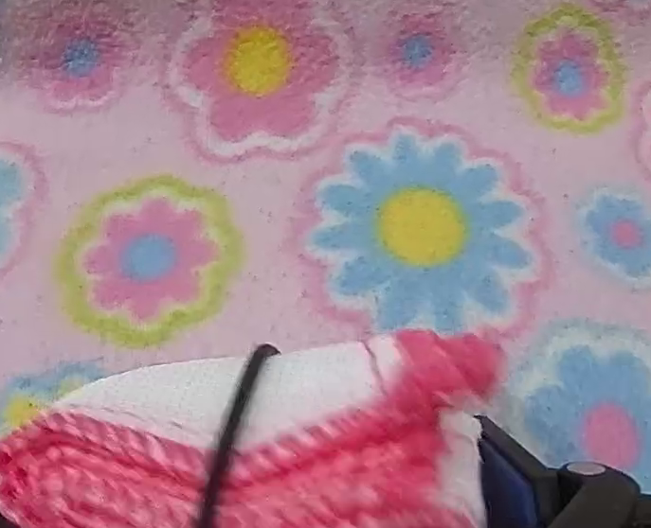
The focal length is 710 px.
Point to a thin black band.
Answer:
(221, 460)

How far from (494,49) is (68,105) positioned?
144mm

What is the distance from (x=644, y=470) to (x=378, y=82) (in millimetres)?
147

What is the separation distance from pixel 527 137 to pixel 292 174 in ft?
0.257

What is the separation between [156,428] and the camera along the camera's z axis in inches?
4.25

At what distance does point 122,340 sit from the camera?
6.52 inches

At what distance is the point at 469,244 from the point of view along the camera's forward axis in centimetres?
19.3

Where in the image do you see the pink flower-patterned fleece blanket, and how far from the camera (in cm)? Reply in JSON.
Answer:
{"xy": [185, 31], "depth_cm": 21.8}

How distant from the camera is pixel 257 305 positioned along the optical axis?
0.176 m

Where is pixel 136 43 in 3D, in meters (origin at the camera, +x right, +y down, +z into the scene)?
(-0.061, -0.072, 0.216)

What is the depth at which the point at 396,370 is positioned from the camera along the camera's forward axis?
0.383 feet

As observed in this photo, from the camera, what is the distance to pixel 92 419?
0.356 ft

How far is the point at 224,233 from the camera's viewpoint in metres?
0.191

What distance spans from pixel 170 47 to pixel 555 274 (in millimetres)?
138

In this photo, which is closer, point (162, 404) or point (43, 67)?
point (162, 404)

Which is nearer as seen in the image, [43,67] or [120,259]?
[120,259]

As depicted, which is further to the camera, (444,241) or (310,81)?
(310,81)

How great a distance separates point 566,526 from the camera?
8.4 cm

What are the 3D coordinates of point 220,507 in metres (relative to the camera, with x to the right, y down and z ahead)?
(-0.015, 0.036, 0.099)
